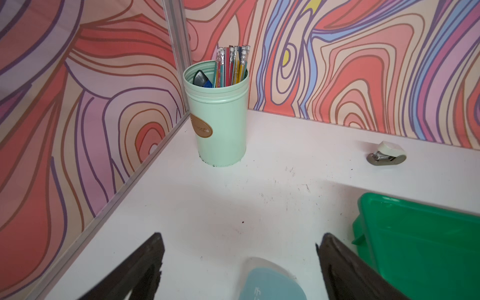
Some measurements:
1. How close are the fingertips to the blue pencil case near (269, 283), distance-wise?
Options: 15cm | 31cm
15cm
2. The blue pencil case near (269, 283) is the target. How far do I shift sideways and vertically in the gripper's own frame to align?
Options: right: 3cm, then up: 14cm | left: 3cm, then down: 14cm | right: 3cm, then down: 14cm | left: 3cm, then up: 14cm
right: 3cm, then down: 14cm
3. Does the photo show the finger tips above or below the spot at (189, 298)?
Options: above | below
above
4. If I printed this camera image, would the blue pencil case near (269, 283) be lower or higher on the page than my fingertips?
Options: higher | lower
lower
